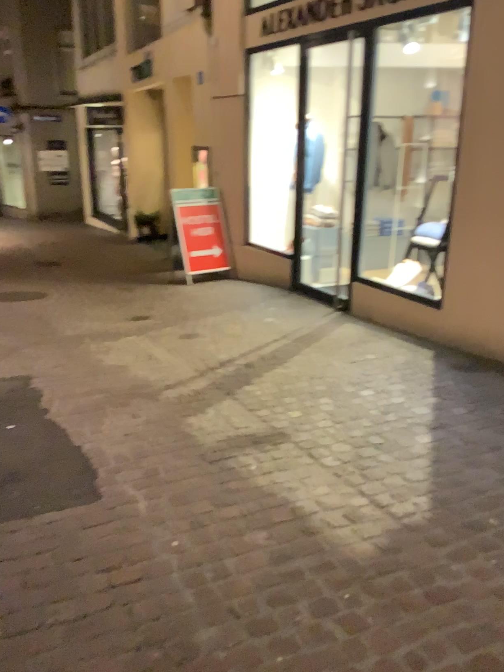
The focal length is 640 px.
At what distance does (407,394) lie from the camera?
13.0 ft

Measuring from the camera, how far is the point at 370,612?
79.7 inches

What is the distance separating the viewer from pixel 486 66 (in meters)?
4.28

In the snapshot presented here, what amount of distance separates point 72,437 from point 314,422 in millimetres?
1318

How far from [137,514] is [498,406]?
7.25 ft

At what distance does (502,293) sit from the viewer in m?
4.46

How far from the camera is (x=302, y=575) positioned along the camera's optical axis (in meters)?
2.22

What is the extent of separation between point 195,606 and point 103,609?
0.29 meters

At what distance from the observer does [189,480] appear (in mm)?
2923

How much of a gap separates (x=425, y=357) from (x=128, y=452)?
2.43 metres

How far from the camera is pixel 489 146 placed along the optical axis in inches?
173

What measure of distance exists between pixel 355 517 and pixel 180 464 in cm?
91

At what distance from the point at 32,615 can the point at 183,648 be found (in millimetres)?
509

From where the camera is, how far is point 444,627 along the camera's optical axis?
195cm

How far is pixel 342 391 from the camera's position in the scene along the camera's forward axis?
4.06m

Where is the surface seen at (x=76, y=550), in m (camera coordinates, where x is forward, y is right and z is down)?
(2.37, -0.65, 0.80)

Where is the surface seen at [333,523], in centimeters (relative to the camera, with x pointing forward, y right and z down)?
(256, 33, 75)

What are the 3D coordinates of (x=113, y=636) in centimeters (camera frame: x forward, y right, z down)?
(192, -42, 90)
